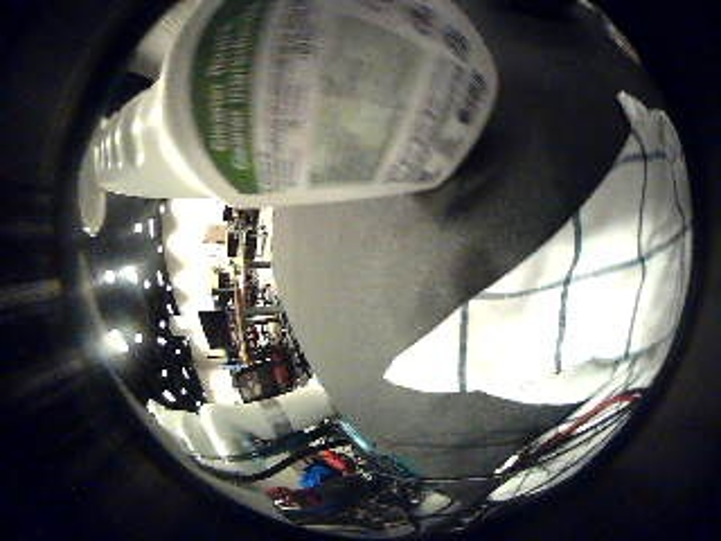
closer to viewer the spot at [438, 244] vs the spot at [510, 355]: the spot at [510, 355]
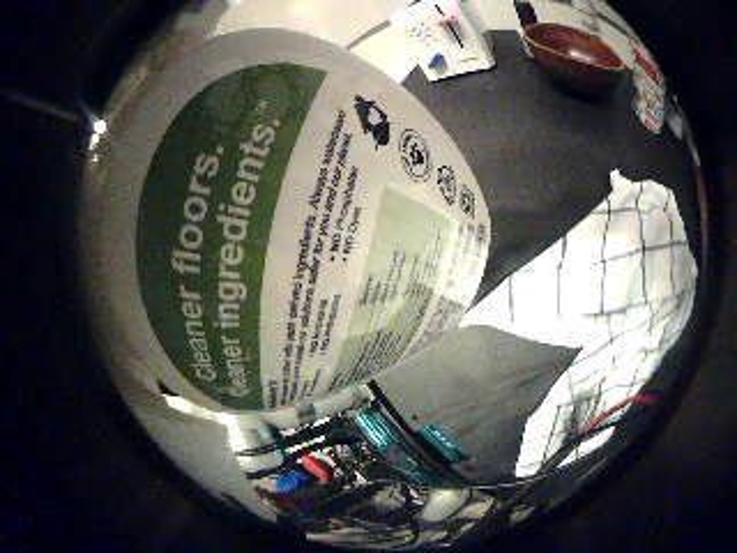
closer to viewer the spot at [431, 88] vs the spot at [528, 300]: the spot at [528, 300]
